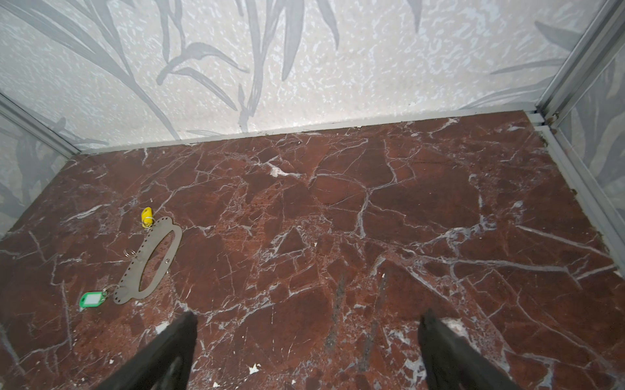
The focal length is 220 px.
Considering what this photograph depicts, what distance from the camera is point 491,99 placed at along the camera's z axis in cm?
41.2

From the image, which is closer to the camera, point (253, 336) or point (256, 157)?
point (253, 336)

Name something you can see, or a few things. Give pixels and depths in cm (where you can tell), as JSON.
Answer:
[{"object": "green key", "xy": [90, 300], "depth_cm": 37.3}, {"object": "yellow key", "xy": [146, 213], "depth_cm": 44.9}, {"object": "keyring", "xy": [152, 260]}]

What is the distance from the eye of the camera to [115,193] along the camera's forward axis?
516 mm

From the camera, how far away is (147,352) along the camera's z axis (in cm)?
7.1

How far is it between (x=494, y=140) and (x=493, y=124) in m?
0.034

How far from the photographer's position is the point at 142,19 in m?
0.384

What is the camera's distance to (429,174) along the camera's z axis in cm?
35.4

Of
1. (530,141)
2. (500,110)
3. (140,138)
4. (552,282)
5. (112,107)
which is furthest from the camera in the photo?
(140,138)

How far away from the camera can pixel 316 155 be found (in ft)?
1.415

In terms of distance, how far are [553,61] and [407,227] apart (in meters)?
0.353

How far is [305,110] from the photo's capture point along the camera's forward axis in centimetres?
48.6

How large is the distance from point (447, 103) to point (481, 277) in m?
0.316

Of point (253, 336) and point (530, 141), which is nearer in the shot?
point (253, 336)

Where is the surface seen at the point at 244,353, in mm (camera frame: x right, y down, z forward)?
(-76, 188, 281)

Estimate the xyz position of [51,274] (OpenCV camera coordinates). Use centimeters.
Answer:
(-49.2, 14.2, 42.8)

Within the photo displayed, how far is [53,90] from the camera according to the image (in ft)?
1.724

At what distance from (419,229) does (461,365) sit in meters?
0.272
